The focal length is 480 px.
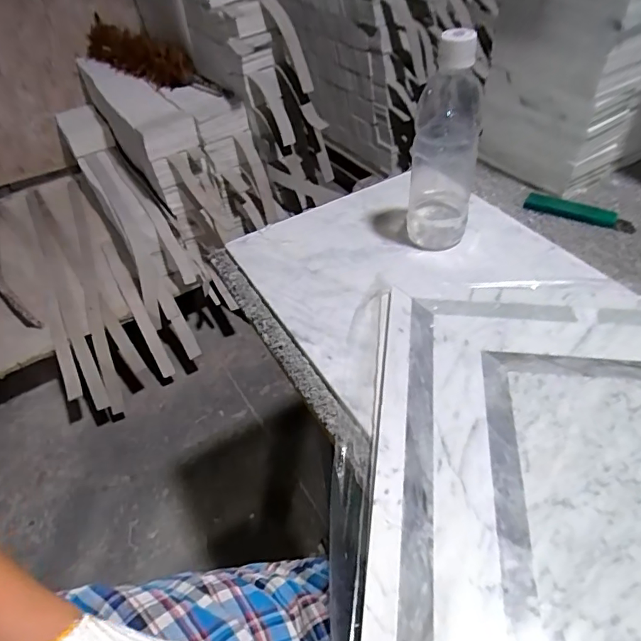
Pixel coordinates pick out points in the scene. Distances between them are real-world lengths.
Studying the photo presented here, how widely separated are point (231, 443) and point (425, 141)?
102.0 centimetres

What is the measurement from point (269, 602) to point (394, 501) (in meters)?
0.139

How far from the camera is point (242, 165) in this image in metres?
1.490

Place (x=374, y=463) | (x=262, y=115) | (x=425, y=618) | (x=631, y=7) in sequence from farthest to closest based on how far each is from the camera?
(x=262, y=115)
(x=631, y=7)
(x=374, y=463)
(x=425, y=618)

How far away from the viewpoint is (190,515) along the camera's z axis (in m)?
1.182

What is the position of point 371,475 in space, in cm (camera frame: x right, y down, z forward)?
(3.8, 11.4, 35.1)

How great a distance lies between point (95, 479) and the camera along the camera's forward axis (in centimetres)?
126.3

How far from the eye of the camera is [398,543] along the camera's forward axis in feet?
1.022

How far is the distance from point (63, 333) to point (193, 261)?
0.439 meters

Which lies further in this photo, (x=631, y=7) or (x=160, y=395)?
(x=160, y=395)

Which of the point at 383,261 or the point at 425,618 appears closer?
the point at 425,618

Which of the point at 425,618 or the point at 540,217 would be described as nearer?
the point at 425,618

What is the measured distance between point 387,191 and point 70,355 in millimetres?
1113

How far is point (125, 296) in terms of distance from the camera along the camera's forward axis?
149.2 cm

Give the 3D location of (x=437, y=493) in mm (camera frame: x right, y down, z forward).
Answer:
(81, 120, 331)

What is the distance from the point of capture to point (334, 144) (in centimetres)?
211.8

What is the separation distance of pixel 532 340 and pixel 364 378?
15.3 centimetres

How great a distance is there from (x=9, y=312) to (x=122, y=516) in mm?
751

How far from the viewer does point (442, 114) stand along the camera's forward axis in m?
0.464

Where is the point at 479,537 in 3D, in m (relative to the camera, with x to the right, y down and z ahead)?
(0.103, 0.140, 0.309)

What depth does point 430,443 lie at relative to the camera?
0.358m

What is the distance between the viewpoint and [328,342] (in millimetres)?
451

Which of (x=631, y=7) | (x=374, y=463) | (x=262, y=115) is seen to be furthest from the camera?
(x=262, y=115)
